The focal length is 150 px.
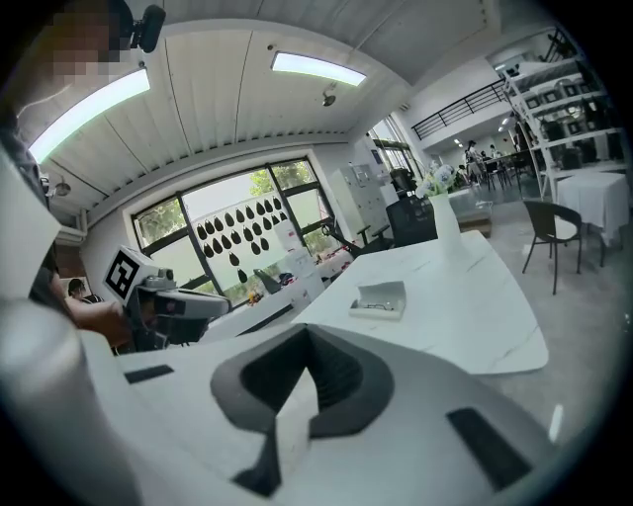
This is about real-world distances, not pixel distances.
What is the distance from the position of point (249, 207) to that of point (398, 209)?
2338 millimetres

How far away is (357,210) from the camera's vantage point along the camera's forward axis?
2.56 m

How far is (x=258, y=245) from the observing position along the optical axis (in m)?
2.57

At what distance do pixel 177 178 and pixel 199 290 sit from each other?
1801mm

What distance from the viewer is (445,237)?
0.47m

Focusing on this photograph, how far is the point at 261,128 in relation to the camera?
198.4 cm

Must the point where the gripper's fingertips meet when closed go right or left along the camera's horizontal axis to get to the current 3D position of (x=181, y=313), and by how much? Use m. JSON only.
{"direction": "left", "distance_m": 0.165}

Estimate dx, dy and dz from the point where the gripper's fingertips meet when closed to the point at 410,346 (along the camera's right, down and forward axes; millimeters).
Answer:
(220, 145, 140)

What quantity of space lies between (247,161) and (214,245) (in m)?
1.54

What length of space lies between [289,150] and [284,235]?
1.75m

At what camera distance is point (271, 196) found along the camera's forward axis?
106.93 inches

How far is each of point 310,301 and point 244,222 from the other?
5.716 ft

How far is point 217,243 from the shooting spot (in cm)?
225.2

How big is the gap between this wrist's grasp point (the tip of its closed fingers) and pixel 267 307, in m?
2.36

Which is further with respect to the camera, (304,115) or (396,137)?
(396,137)

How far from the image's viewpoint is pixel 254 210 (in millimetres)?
2562

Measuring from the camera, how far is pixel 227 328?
1974 millimetres

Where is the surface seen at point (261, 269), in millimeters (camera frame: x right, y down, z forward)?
(-849, 308, 2574)

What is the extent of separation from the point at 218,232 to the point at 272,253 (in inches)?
39.78

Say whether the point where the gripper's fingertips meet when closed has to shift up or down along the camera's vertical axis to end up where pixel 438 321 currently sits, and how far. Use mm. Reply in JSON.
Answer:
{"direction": "down", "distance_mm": 106}

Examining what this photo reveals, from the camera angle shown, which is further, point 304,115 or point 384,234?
point 384,234

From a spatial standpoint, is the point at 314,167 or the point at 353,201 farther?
the point at 314,167

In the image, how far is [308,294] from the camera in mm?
2245

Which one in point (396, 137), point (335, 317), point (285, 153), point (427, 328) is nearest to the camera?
point (427, 328)

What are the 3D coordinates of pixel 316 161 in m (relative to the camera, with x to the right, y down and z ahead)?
(0.158, -1.884, 2.823)

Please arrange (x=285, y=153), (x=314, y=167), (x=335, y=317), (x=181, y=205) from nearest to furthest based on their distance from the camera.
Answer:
(x=335, y=317) → (x=181, y=205) → (x=285, y=153) → (x=314, y=167)

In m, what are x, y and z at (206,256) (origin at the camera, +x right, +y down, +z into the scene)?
(-1.682, 0.072, 2.156)
